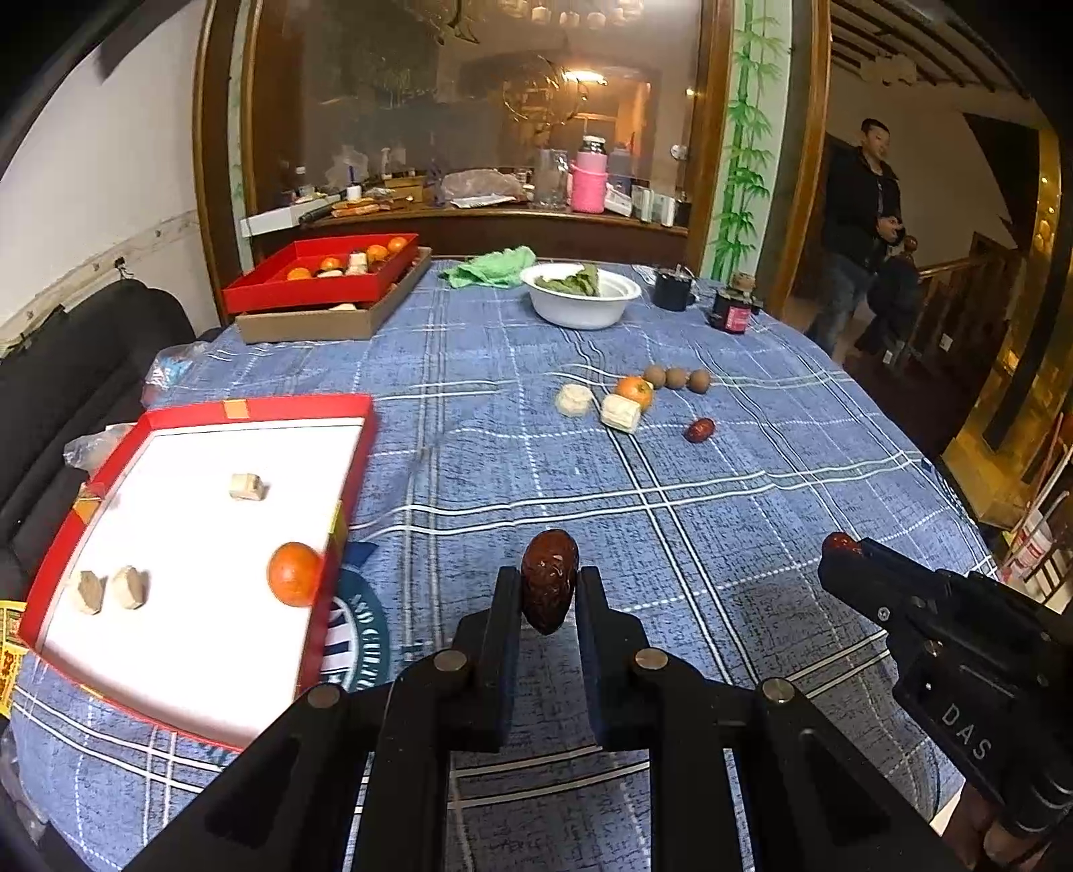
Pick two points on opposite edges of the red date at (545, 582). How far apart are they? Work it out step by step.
Real size ≈ 3.2 cm
Endpoints: (535, 629), (558, 529)
Size in pixels = √((558 − 535)² + (629 − 529)²) = 103 px
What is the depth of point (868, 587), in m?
0.113
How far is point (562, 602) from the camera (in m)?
0.117
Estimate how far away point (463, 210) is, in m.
0.772
